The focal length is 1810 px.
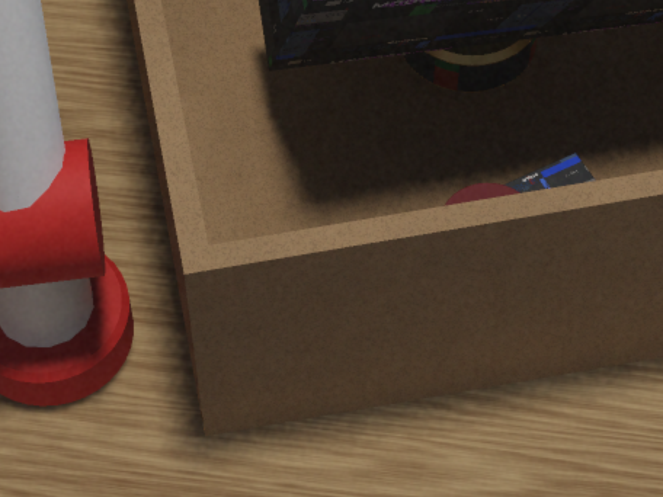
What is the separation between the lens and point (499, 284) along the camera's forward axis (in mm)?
913

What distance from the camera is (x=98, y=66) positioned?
3.703ft

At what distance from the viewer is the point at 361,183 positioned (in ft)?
3.534

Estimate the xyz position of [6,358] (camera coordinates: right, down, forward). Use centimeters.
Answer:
(-17.7, 6.0, 97.7)

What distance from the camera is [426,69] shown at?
3.623 ft

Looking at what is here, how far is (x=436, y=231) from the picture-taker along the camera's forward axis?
2.822 ft

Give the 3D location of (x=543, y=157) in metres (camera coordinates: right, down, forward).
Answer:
(0.126, -0.054, 1.087)

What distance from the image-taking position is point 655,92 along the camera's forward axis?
1.114 meters

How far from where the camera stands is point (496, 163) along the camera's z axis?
1085mm

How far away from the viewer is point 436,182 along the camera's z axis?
3.536 feet

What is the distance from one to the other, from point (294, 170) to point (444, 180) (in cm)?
8.9

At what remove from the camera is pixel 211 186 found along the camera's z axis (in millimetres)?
1076

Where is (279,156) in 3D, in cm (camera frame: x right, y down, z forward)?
(-3.1, -5.6, 108.8)

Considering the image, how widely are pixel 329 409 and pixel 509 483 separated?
0.105m
